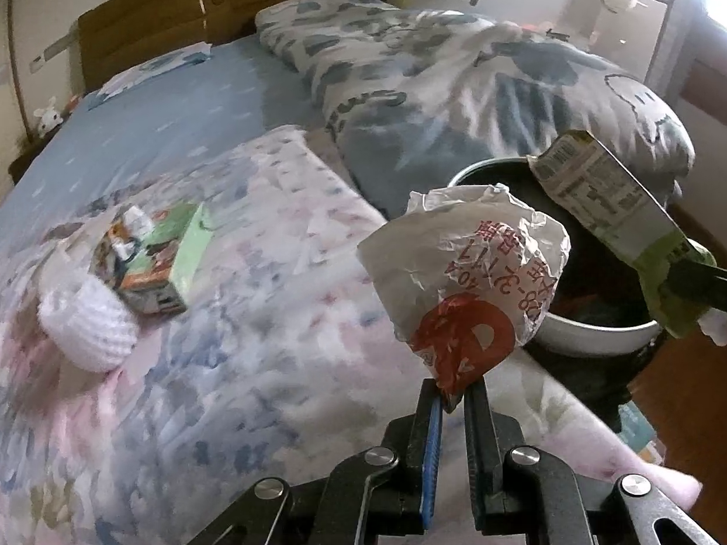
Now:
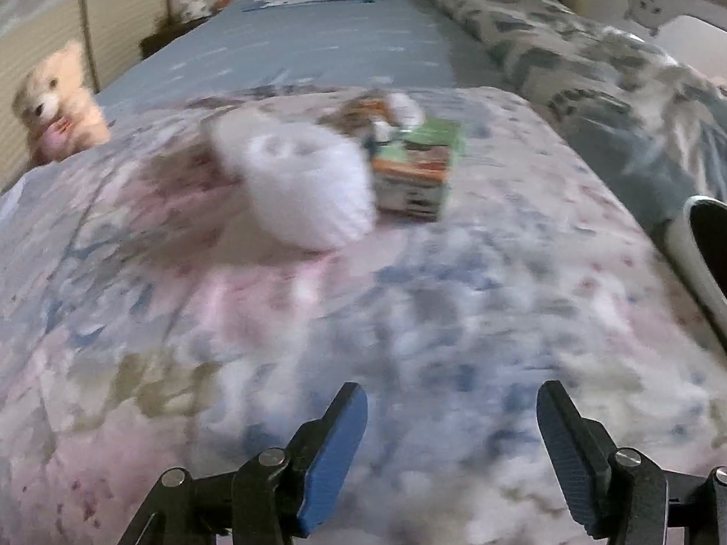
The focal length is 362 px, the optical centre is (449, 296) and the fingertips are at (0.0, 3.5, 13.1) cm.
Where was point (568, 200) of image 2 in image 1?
[309, 234]
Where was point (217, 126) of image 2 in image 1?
[42, 275]
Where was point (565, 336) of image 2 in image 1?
[284, 388]
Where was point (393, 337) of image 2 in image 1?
[158, 428]
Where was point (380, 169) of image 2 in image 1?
[127, 286]
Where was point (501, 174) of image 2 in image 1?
[249, 234]
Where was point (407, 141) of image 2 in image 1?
[149, 246]
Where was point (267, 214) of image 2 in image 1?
[69, 355]
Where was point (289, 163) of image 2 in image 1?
[59, 316]
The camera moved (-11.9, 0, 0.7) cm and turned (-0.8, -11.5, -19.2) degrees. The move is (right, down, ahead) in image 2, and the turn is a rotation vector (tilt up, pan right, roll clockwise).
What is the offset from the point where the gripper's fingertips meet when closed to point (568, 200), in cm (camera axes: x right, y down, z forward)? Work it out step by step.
Match in image 1: (309, 234)
Lens distortion: too large to triangulate
Depth ≈ 25.3 cm
Right of the camera ≈ 8.9 cm
Down from the camera ≈ -7.2 cm
Offset = (right, down, depth) − fingertips = (8.9, -7.2, 25.3) − (0.0, 3.5, 13.1) = (8.9, -10.7, 12.2) cm
Between the fingers? no
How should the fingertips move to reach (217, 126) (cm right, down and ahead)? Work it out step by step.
Match in image 1: (42, 275)
Lens distortion: too large to triangulate
Depth ≈ 21.7 cm
Right of the camera ≈ -18.1 cm
Down from the camera ≈ -13.3 cm
Offset = (right, down, depth) − fingertips = (-18.1, -13.3, 21.7) − (0.0, 3.5, 13.1) = (-18.1, -16.8, 8.6) cm
Between the fingers? no
